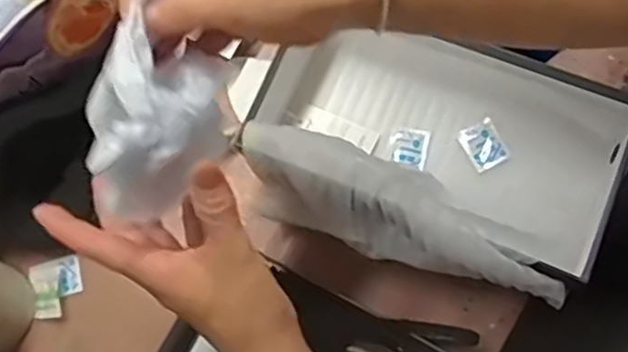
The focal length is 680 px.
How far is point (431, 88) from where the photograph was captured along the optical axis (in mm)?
646

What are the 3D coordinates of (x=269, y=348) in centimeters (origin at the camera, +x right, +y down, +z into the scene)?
(-2.4, 9.4, 37.4)

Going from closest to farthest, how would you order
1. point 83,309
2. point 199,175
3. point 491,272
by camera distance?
point 199,175 < point 491,272 < point 83,309

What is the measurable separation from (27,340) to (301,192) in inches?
11.29

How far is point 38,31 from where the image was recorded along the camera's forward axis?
0.572 m

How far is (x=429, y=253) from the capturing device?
528mm

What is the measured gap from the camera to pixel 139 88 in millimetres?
363

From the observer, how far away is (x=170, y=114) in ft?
1.224

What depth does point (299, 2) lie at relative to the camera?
364 millimetres

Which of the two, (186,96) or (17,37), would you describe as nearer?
(186,96)

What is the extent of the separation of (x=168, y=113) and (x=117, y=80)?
0.031 m

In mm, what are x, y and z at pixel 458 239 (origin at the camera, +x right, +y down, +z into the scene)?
(108, 48, 506)

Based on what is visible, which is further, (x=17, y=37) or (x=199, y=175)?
(x=17, y=37)

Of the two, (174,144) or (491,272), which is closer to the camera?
(174,144)

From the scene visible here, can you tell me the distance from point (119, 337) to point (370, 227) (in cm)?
25.7

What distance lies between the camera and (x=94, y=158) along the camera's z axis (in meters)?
0.358

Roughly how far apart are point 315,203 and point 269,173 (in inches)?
1.80

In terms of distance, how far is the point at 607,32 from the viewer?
40.0 centimetres

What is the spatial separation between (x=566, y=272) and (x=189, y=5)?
32.5 cm

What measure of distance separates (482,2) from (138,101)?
0.201 metres

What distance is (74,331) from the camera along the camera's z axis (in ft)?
2.047

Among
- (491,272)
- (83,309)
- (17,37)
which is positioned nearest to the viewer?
(491,272)

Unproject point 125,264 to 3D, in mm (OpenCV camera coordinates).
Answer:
(-105, 50, 391)
